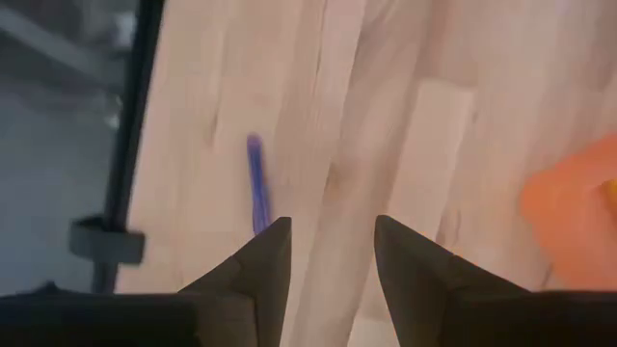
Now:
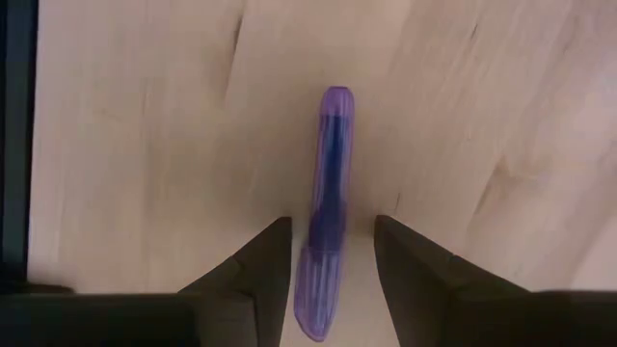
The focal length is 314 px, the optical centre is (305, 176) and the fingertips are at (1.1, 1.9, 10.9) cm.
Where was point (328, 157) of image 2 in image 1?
[254, 170]
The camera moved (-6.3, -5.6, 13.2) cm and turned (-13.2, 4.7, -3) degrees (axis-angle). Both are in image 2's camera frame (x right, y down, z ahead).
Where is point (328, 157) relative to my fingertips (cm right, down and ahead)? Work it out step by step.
Match in image 1: (254, 170)
Lens distortion: small
With the camera's turn undone = (254, 170) rotated by (13.2, -4.7, 3) degrees = (227, 92)
Parallax in x = 227 - 328 = -101 px
Pixels from centre = 227 - 305 = -78 px
Depth = (focal length * move right - pixels from centre * move ahead) / parallax = (314 * (-6.3) - (-78) * 13.2) / (-101) = (-1978.2 - (-1029.6)) / (-101) = -948.6 / (-101) = 9.4 cm
Right of the camera = (x - centre x) * depth / focal length = (328 - 305) * 9.4 / 314 = 0.7 cm
Down from the camera = (y - centre y) * depth / focal length = (157 - 176) * 9.4 / 314 = -0.6 cm
From the fingertips = (right, down, depth) - fingertips = (0.7, -0.6, 9.4) - (1.1, 1.9, 10.9) = (-0.4, -2.5, -1.5) cm
Would closing now pinch that exact spot? no
